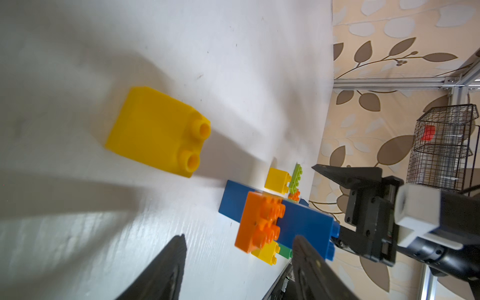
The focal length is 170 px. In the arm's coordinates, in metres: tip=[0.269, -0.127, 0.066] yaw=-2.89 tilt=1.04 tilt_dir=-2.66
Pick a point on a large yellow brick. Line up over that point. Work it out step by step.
Large yellow brick: at (158, 134)
Where the gripper would land: (176, 212)
Offset right in the image ≈ -0.022 m
Offset up in the image ≈ 0.060 m
Image right, in the arm's axes = (cos(yaw), sin(yaw)) = (cos(-2.89), sin(-2.89)) = (-0.969, -0.249)
Image up, in the arm's axes = (-sin(yaw), cos(yaw)) = (0.249, -0.969)
Move = offset right · image right + offset up · image up = -0.022 · (-0.969, -0.249) + 0.060 · (0.249, -0.969) = (0.036, -0.053) m
Target = tip + move = (0.269, -0.127) + (0.036, -0.053) = (0.305, -0.180) m
Length of the move = √(0.036² + (-0.053)²) = 0.064 m
Already lined up (within 0.02 m)? 0.064 ≥ 0.02, so no
